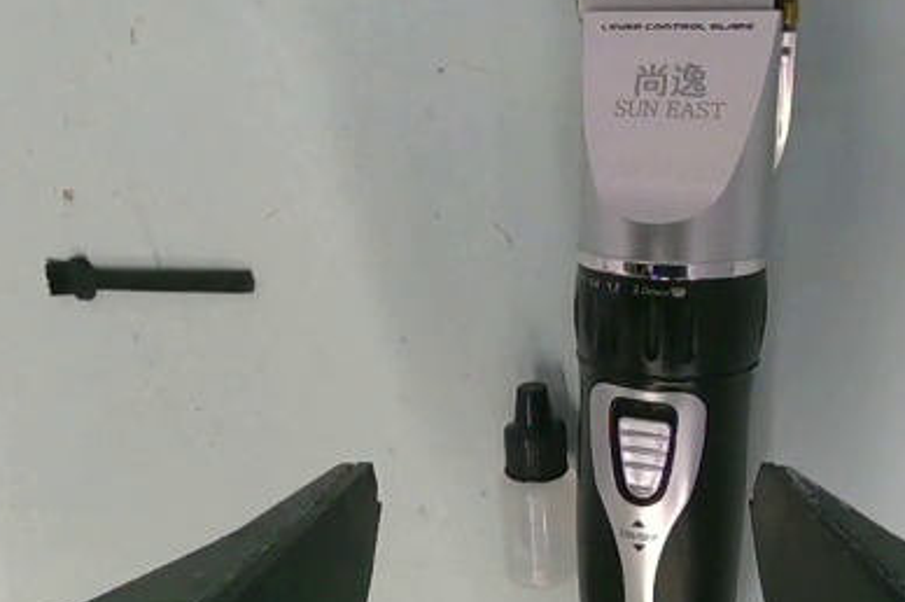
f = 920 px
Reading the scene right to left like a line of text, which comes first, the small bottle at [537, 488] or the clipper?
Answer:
the clipper
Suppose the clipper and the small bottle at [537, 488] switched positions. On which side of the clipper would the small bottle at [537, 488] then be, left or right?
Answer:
right
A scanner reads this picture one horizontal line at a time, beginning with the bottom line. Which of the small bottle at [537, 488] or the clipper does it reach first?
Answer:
the small bottle
